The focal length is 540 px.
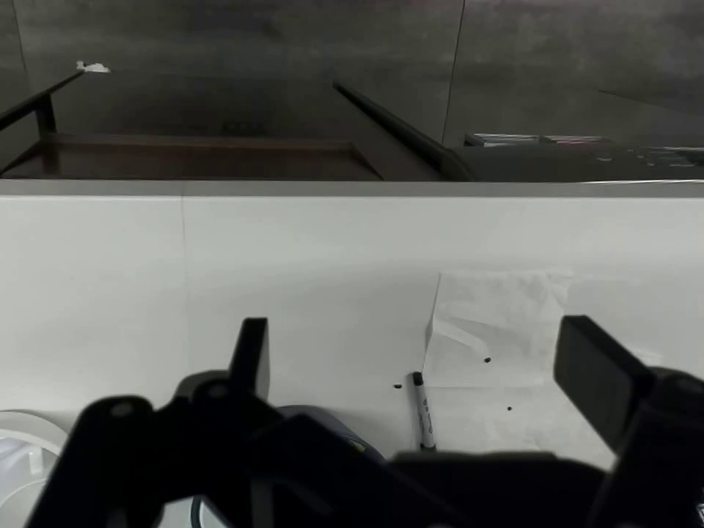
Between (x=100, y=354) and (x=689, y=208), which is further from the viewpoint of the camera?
(x=689, y=208)

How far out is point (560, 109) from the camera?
141.1 centimetres

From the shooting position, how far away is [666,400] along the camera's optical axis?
4.52 inches

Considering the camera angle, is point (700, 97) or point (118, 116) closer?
point (118, 116)

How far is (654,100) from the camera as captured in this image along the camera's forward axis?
57.19 inches

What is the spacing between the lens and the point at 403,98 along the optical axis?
4.327 ft

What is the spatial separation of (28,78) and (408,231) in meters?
1.096

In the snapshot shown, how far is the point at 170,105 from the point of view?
121.2 cm

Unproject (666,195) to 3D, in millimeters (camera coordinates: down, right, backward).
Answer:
(-58, 264, -474)

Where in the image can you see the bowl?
[318,416]

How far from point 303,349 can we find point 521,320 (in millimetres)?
198

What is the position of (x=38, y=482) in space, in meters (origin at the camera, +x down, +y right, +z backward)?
(0.163, -0.234, -0.385)

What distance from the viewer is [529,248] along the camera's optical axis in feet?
1.516

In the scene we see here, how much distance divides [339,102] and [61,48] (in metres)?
0.621

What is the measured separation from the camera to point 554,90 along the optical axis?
1.387 metres

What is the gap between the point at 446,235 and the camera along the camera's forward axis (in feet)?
1.447

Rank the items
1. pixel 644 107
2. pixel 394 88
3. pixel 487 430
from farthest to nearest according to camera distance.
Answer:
1. pixel 644 107
2. pixel 394 88
3. pixel 487 430

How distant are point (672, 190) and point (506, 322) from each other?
7.04 inches
